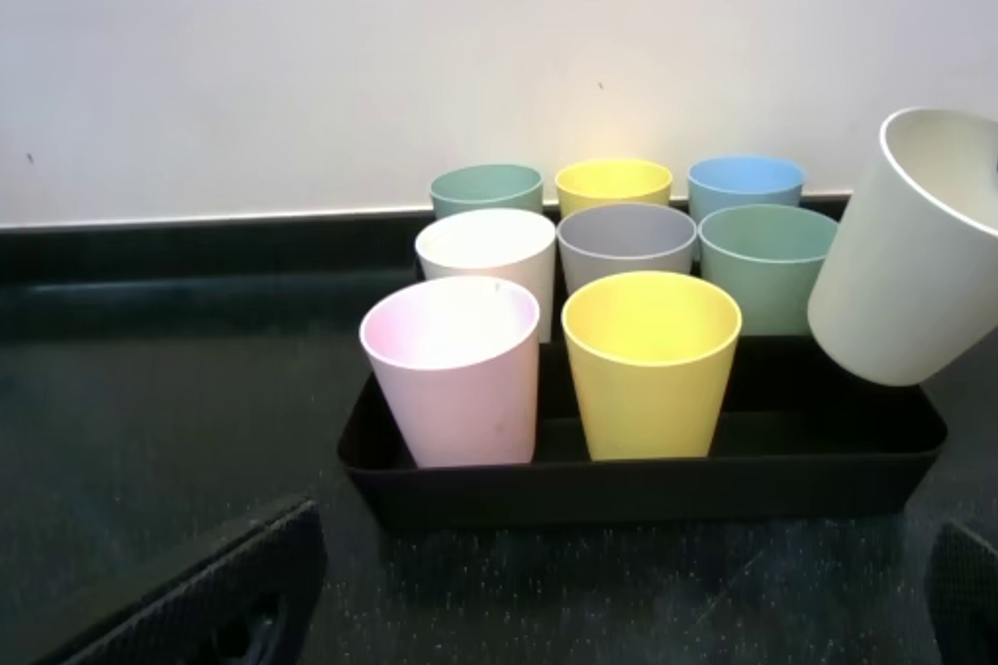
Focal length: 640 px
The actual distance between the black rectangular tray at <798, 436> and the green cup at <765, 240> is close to 0.14 m.
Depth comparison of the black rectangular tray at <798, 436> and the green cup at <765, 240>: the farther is the green cup.
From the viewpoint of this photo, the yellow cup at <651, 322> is 0.31 m away.
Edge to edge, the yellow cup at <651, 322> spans 0.06 m.
